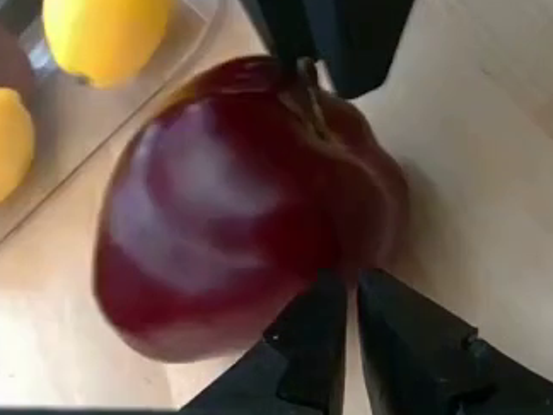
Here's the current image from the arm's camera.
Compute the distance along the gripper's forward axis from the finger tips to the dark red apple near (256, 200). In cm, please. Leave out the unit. 0.9
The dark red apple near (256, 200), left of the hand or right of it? left
